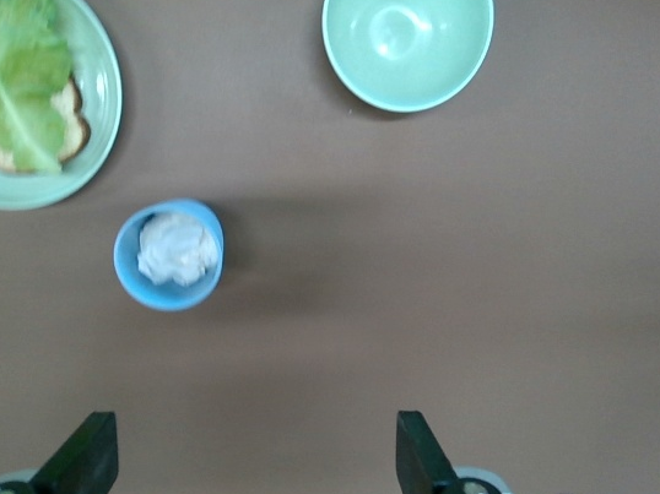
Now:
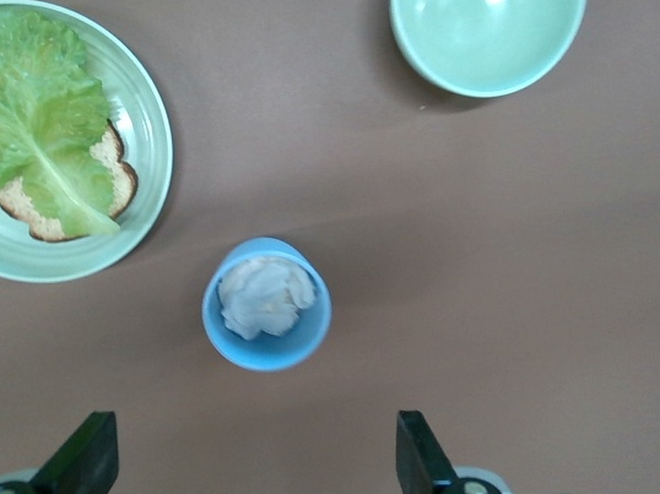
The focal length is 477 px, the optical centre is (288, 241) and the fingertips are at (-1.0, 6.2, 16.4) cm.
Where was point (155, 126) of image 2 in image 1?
[110, 88]
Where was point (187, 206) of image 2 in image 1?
[131, 162]
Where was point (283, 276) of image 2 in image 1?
[197, 236]
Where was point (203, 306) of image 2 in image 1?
[115, 245]
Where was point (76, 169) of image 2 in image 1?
[35, 114]
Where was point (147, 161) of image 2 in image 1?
[101, 117]
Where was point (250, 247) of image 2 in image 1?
[174, 205]
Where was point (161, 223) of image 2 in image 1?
[106, 173]
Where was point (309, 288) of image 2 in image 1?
[216, 250]
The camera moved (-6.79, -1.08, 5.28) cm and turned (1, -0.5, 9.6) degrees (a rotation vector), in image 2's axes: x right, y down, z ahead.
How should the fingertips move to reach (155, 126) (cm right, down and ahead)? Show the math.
Match in image 1: (110, 88)
Lens distortion: small
Corrected for the turn = (110, 88) rotated by (-1, 0.5, -9.6) degrees = (93, 129)
Disparity in x = 93 - 155 = -62 px
Pixels from centre = 93 - 288 = -195 px
Depth = (focal length × move right - pixels from centre × move ahead) / disparity = (477 × (-6.79) - (-195) × 5.28) / (-62) = (-3238.83 - (-1029.6)) / (-62) = -2209.23 / (-62) = 35.6 cm
Right of the camera = (x - centre x) × depth / focal length = (155 - 288) × 35.6 / 477 = -9.9 cm
Down from the camera = (y - centre y) × depth / focal length = (126 - 241) × 35.6 / 477 = -8.6 cm
Offset = (right, down, depth) - fingertips = (-9.9, -8.6, 35.6) - (-1.0, 6.2, 16.4) = (-8.9, -14.8, 19.2) cm
Would the fingertips close on that exact spot? no
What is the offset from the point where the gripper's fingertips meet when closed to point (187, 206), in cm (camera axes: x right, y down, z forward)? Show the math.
Match in image 1: (131, 162)
Lens distortion: small
Corrected for the turn = (131, 162) rotated by (-1, 0.5, -9.6) degrees = (126, 197)
Disparity in x = 126 - 187 = -61 px
Pixels from centre = 126 - 288 = -162 px
Depth = (focal length × move right - pixels from centre × move ahead) / disparity = (477 × (-6.79) - (-162) × 5.28) / (-61) = (-3238.83 - (-855.36)) / (-61) = -2383.47 / (-61) = 39.1 cm
Right of the camera = (x - centre x) × depth / focal length = (187 - 288) × 39.1 / 477 = -8.3 cm
Down from the camera = (y - centre y) × depth / focal length = (206 - 241) × 39.1 / 477 = -2.9 cm
Offset = (right, down, depth) - fingertips = (-8.3, -2.9, 39.1) - (-1.0, 6.2, 16.4) = (-7.3, -9.1, 22.7) cm
Would the fingertips close on that exact spot? no
